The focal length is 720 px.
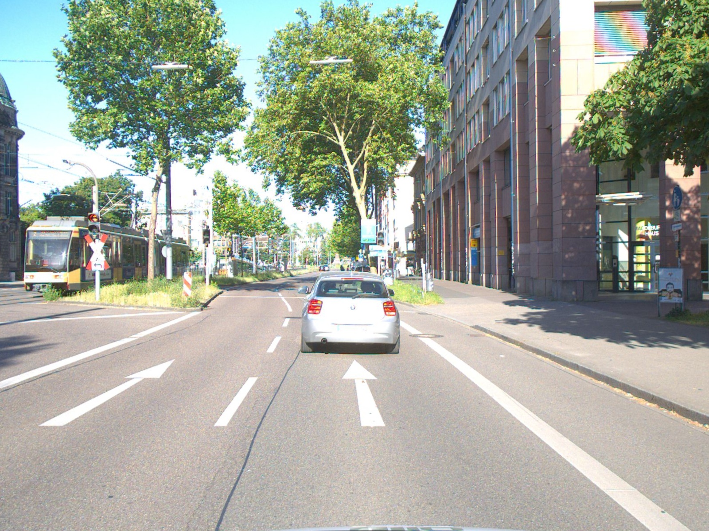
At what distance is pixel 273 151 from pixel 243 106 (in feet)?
50.8

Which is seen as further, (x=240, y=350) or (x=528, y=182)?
(x=528, y=182)

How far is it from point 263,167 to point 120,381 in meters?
40.4

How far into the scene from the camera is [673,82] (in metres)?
13.3

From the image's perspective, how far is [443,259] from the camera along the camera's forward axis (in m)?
64.2

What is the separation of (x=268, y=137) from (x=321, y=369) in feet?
127

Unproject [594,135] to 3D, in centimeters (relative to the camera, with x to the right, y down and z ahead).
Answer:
(565, -293, 1672)

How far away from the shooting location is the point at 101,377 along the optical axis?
9.88m

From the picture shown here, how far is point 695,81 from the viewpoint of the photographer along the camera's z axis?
13.2m

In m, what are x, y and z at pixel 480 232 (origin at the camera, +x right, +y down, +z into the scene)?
(7.81, -1.93, 44.12)

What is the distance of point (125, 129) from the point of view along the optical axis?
99.1ft

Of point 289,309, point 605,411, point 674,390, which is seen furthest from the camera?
point 289,309

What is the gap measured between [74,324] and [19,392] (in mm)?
10067

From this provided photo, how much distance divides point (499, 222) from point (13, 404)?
33758 millimetres

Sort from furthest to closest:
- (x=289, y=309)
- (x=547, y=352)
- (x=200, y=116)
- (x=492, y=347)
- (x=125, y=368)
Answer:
(x=200, y=116) → (x=289, y=309) → (x=492, y=347) → (x=547, y=352) → (x=125, y=368)

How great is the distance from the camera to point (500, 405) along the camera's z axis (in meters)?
8.14

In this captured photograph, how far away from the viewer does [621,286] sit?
3142cm

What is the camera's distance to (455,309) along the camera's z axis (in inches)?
998

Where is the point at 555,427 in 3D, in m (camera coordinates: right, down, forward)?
(1.95, 1.49, 6.89)

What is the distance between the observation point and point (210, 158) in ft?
104

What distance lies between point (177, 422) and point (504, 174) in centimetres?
3444

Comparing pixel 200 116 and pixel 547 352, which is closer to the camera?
pixel 547 352
